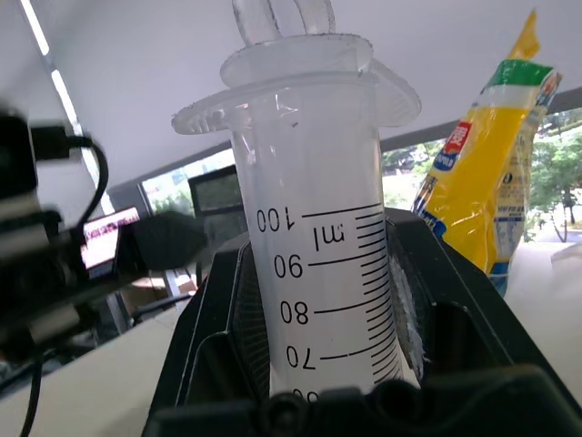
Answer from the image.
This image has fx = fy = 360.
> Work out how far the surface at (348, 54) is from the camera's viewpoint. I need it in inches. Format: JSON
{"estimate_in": 2.9}
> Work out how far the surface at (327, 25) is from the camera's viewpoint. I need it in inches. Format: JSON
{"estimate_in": 3.2}
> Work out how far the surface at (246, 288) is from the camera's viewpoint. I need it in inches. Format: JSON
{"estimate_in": 2.9}
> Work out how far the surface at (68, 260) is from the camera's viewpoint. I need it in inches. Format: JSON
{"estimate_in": 6.1}
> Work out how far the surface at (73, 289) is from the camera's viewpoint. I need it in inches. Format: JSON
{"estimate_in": 6.1}
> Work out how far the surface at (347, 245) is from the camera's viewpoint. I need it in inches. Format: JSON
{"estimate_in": 3.0}
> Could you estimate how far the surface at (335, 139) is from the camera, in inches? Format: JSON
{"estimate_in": 2.9}
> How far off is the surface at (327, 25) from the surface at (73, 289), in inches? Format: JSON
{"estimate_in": 5.8}
